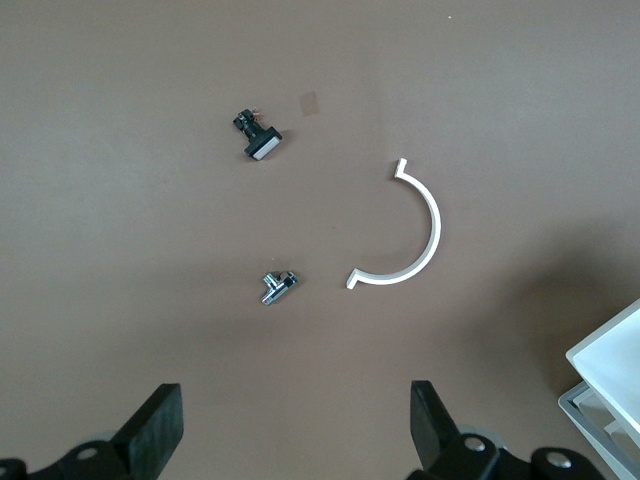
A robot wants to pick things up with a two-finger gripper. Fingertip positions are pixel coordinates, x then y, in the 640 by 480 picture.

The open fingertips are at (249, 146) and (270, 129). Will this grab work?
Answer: No

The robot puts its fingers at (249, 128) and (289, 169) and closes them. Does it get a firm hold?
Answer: No

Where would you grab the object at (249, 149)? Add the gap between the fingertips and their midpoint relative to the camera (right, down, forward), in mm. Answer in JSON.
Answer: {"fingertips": [[238, 154], [281, 121]], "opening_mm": 74, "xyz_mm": [-87, -146, 532]}

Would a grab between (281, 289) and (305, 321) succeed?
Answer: No

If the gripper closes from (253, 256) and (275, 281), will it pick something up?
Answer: No

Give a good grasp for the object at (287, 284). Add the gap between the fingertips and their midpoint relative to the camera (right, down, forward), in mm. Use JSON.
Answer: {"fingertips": [[263, 268], [287, 297]], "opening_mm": 56, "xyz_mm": [-70, 56, 567]}

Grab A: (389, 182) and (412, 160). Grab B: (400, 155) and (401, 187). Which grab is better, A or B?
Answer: B

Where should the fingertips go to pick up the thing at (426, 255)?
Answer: [[419, 242], [440, 251]]

